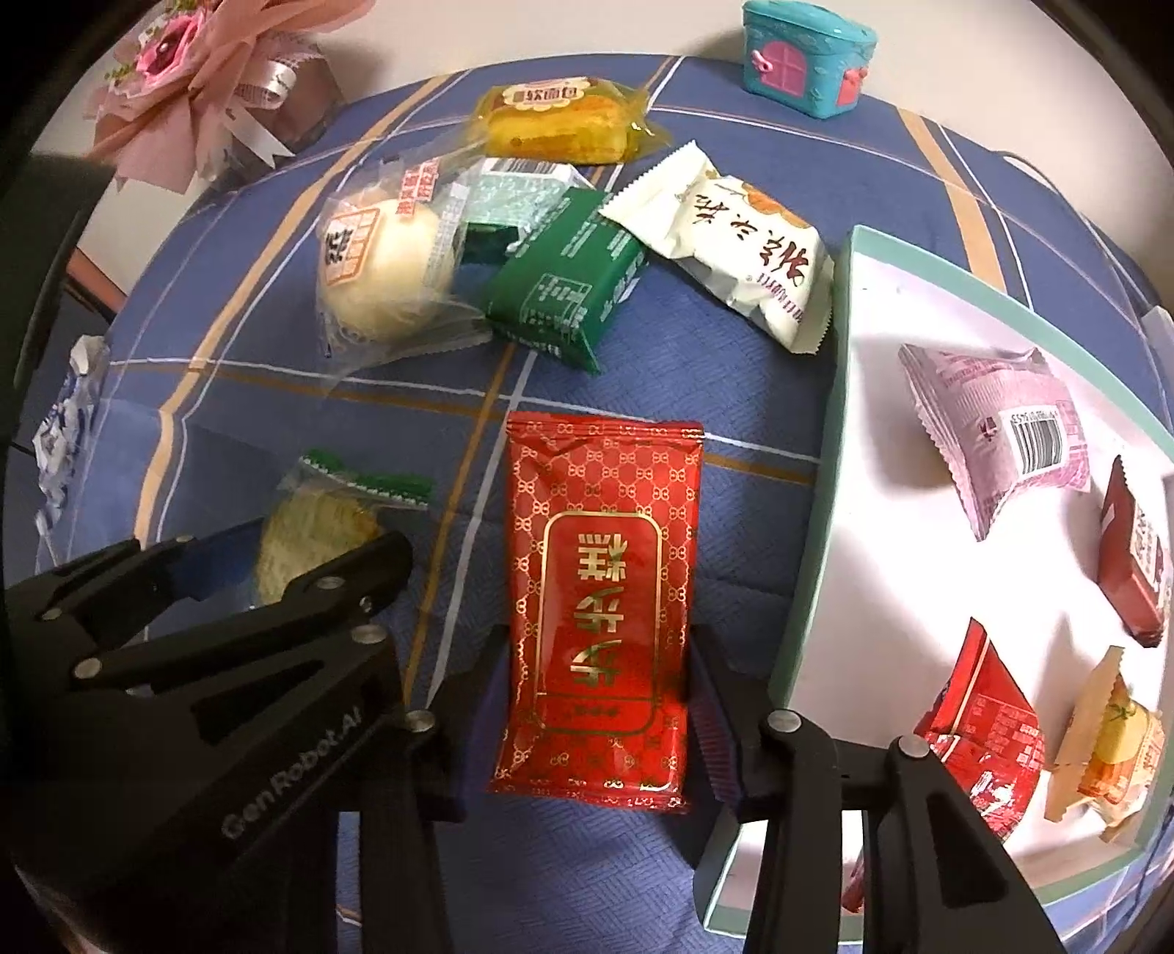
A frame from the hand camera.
(1) Sweeping your eyes across this photo in one direction, from which side, left or right, should you start so that the white packet at (x=389, y=230) is seen before the red packet at (x=601, y=511)?
Solution: left
(2) Would it be a mistake to describe the white packet at (x=389, y=230) as being to the right of the red packet at (x=601, y=511) in this photo?
Solution: yes
